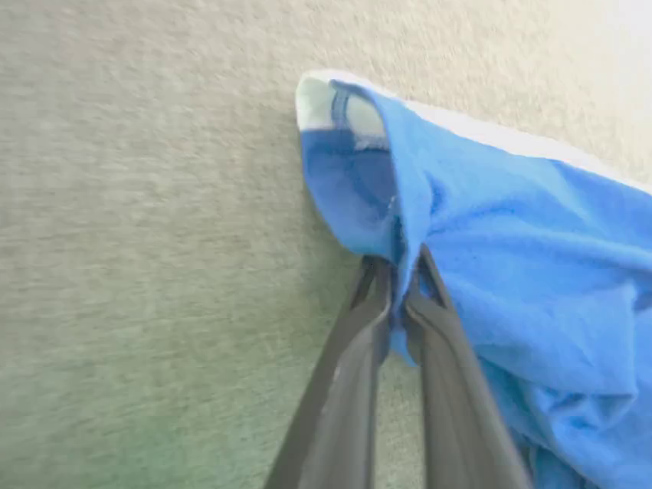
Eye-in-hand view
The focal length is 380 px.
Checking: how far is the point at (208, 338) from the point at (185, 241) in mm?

approx. 29 mm

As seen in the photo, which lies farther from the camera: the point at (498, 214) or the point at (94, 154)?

the point at (498, 214)

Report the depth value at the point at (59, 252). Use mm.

approx. 108 mm

